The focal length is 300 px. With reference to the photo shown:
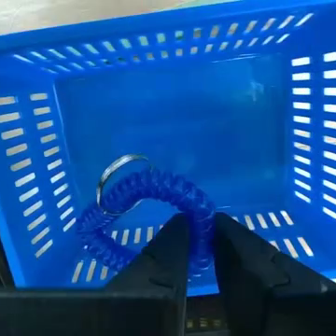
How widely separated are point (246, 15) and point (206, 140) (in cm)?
7.8

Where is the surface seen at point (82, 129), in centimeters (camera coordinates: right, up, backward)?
(-4.7, 2.1, -16.6)

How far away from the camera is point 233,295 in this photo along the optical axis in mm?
79

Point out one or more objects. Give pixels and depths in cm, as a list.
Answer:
- blue basket [332, 121]: 12.7 cm

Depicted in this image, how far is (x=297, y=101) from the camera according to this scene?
151mm

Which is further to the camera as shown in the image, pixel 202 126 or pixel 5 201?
pixel 202 126

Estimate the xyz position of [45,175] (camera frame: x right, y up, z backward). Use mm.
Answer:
(-61, -4, -152)

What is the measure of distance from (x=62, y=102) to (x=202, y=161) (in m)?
0.08

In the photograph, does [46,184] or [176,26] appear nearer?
[176,26]

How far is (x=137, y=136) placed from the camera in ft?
0.55

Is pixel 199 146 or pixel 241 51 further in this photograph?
pixel 199 146

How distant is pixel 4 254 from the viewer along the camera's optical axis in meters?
0.18

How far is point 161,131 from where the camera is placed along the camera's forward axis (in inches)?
6.59

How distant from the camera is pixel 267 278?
0.06 meters

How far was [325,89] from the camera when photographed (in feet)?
0.42

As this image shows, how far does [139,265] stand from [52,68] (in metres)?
0.11

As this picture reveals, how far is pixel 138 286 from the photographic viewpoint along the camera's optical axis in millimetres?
58

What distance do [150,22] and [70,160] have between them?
0.323 ft
